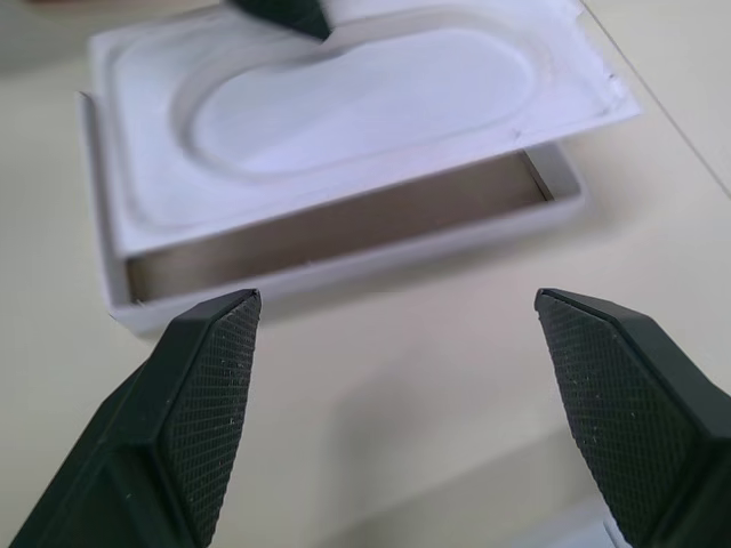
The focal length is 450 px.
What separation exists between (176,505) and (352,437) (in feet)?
0.31

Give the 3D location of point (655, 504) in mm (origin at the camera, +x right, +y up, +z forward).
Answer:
(42, -33, 63)

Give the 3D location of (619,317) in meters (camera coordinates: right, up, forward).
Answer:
(0.044, -0.007, 0.075)

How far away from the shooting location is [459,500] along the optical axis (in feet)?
0.48

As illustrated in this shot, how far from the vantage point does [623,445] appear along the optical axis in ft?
0.23

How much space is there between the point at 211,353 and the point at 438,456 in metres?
0.10

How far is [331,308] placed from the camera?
163mm

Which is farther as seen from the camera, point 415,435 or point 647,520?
point 415,435

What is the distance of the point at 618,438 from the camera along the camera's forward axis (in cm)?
7.0

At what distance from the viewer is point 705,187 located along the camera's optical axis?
0.718ft

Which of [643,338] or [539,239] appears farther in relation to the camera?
[539,239]

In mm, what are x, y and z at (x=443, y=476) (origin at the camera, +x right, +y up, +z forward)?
(28, -67, 148)

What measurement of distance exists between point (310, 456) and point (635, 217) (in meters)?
0.17

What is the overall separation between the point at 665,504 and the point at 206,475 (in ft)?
0.21

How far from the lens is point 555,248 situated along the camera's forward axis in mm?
189

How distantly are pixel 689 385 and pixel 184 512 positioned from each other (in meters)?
0.07

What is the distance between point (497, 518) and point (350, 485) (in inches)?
1.92

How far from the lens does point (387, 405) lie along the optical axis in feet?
0.50

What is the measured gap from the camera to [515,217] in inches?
7.01

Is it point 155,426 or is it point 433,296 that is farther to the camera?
point 433,296

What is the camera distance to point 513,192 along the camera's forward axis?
0.624 ft
